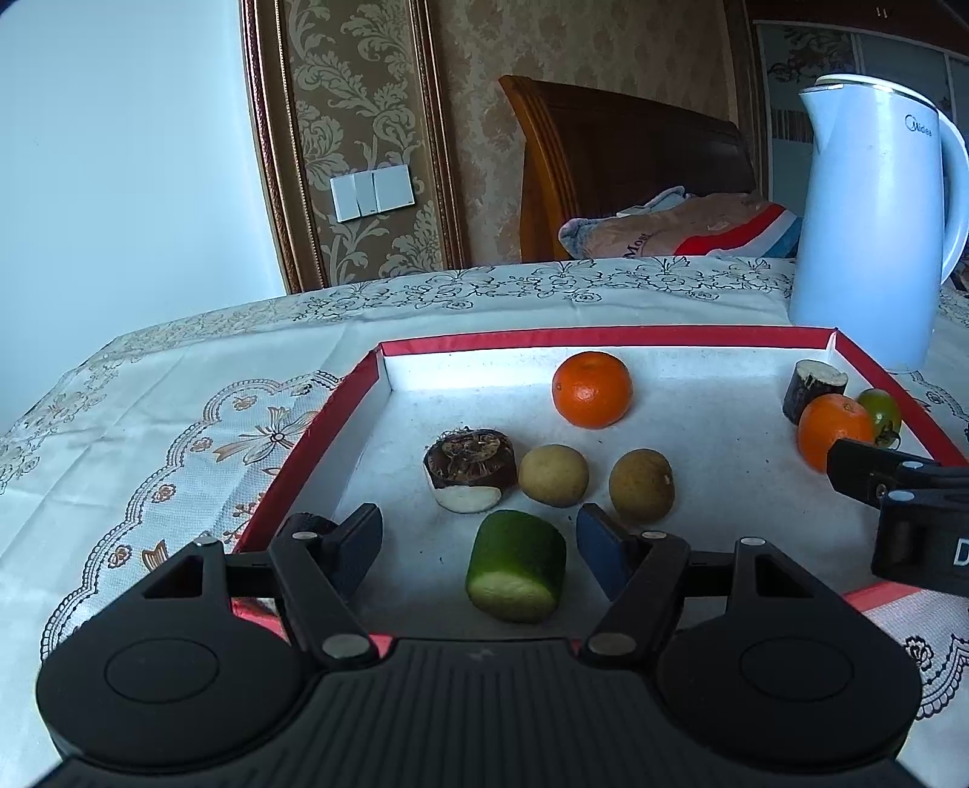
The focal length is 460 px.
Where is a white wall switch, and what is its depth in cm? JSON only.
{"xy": [392, 182], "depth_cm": 83.7}
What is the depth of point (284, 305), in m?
0.520
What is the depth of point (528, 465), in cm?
19.1
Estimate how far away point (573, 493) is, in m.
0.185
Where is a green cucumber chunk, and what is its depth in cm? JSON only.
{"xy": [516, 567], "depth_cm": 13.4}
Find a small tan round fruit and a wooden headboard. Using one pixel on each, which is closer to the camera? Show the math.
Small tan round fruit: pixel (553, 474), depth ≈ 18.4 cm
Wooden headboard: pixel (600, 154), depth ≈ 112.8 cm
Comparison: 18.4 < 112.8
Closer to the camera: small tan round fruit
